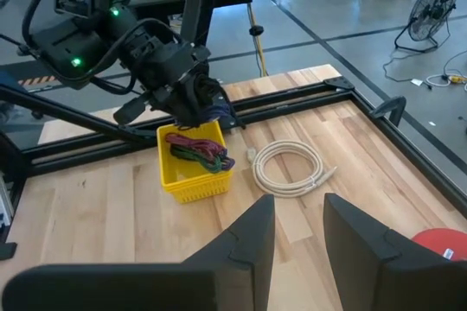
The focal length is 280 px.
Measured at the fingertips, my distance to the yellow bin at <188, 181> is 36 centimeters.
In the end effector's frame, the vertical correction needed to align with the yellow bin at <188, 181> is 14 centimeters down.
